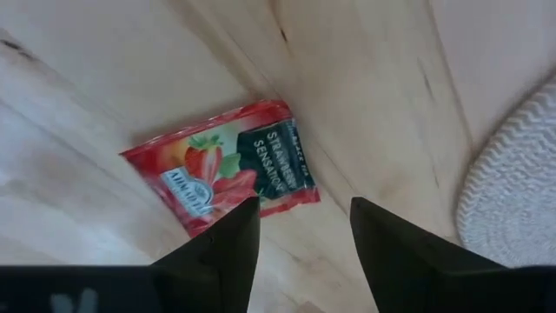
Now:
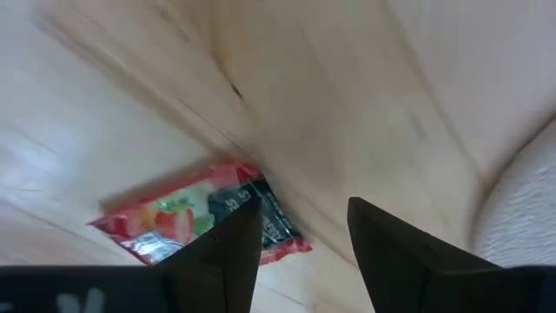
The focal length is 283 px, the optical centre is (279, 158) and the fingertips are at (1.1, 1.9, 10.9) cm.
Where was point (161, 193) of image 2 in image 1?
[196, 127]
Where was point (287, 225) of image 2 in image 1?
[304, 172]
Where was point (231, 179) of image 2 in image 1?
[262, 119]
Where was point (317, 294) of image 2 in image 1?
[316, 250]
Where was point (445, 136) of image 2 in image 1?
[448, 97]
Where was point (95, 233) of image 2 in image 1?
[121, 165]
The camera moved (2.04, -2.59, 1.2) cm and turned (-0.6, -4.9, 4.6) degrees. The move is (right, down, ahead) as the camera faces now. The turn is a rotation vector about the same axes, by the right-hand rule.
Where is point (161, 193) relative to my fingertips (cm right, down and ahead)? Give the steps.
In image 1: (196, 127)
Lens distortion: small
Corrected for the turn = (196, 127) rotated by (0.6, 4.9, -4.6) degrees = (219, 130)
Shift in y = 130 - 193 = -63 px
Pixels from centre = 130 - 158 = -28 px
Depth = (focal length · move down - pixels from centre · move ahead) / shift = (283 · (-2.59) - (-28) · 1.2) / (-63) = (-732.97 - (-33.6)) / (-63) = -699.37 / (-63) = 11.1 cm
Right of the camera = (x - centre x) · depth / focal length = (161 - 279) · 11.1 / 283 = -4.6 cm
Down from the camera = (y - centre y) · depth / focal length = (193 - 158) · 11.1 / 283 = 1.4 cm
Offset = (right, down, depth) - fingertips = (-4.6, 1.4, 11.1) - (1.1, 1.9, 10.9) = (-5.7, -0.5, 0.2) cm
Between the fingers? no
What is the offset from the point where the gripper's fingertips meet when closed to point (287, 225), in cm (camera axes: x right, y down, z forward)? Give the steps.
In image 1: (304, 172)
Lens distortion: small
Corrected for the turn = (304, 172) rotated by (0.6, 4.9, -4.6) degrees = (330, 166)
Shift in y = 166 - 225 = -59 px
Pixels from centre = 166 - 158 = 8 px
Depth = (focal length · move down - pixels from centre · move ahead) / shift = (283 · (-2.59) - 8 · 1.2) / (-59) = (-732.97 - 9.6) / (-59) = -742.57 / (-59) = 12.6 cm
Right of the camera = (x - centre x) · depth / focal length = (287 - 279) · 12.6 / 283 = 0.4 cm
Down from the camera = (y - centre y) · depth / focal length = (225 - 158) · 12.6 / 283 = 3.0 cm
Offset = (right, down, depth) - fingertips = (0.4, 3.0, 12.6) - (1.1, 1.9, 10.9) = (-0.7, 1.1, 1.7) cm
Between the fingers? maybe
